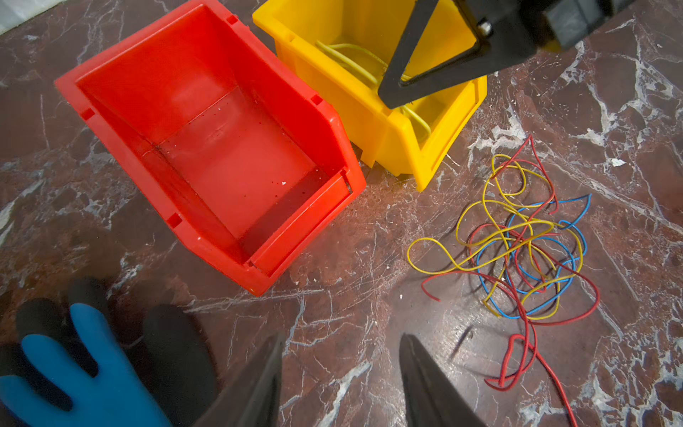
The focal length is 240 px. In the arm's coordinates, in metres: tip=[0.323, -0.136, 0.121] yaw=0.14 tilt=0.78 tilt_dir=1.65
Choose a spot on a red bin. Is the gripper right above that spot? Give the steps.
Red bin: pixel (324, 111)
Where the gripper would land: (332, 318)
Error right in the image ≈ -0.008 m
Error up in the image ≈ 0.129 m
Image right, in the arm's axes = (cos(yaw), sin(yaw)) = (cos(0.14), sin(0.14)) = (0.990, 0.140)
Image up, in the arm's axes = (-sin(yaw), cos(yaw)) = (-0.140, 0.990)
Move = error right * image right + error up * image up = -0.008 * (0.990, 0.140) + 0.129 * (-0.140, 0.990) = (-0.026, 0.127) m
New position = tip + move = (0.323, -0.136) + (-0.026, 0.127) = (0.297, -0.009) m
Distance to move = sqrt((-0.026)^2 + 0.127^2) = 0.130 m
Lined up (within 0.02 m)? 0.130 >= 0.02, so no
